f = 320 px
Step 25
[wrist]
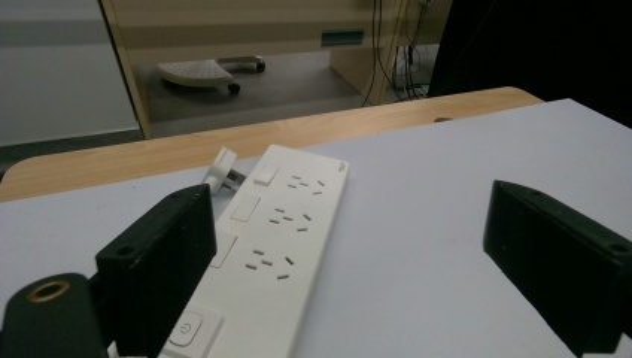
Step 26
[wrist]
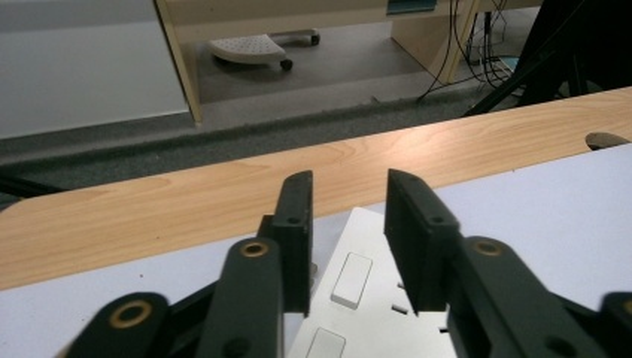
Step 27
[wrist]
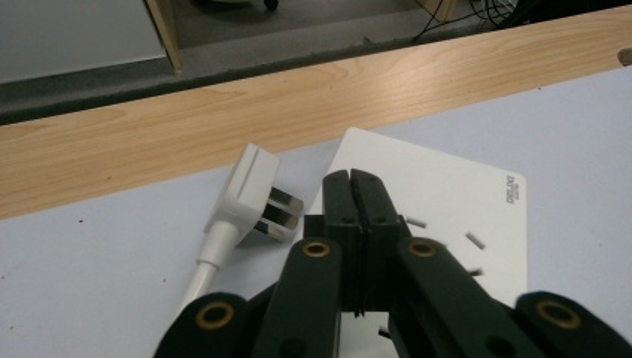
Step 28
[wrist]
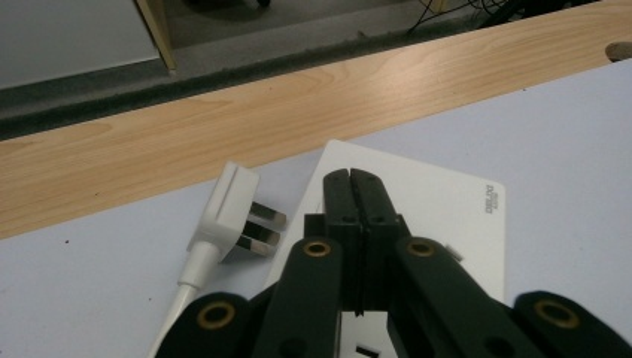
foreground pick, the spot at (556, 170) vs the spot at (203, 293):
the spot at (203, 293)
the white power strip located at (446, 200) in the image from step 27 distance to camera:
0.136 metres
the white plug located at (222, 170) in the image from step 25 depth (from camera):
0.288 metres
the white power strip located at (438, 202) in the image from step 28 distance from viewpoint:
0.141 metres
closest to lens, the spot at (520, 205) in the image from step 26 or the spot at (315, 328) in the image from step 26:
the spot at (315, 328) in the image from step 26
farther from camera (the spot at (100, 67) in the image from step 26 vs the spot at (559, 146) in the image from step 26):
the spot at (100, 67) in the image from step 26
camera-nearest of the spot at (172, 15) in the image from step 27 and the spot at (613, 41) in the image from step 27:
the spot at (613, 41) in the image from step 27
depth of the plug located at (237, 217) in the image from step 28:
0.129 metres
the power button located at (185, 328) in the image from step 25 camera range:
0.186 metres
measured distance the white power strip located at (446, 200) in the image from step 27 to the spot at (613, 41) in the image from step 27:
0.309 metres
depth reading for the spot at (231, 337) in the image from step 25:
0.187 metres
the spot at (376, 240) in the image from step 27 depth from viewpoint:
0.076 metres
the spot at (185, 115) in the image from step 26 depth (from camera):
1.375 metres
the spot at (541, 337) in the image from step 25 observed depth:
0.229 metres
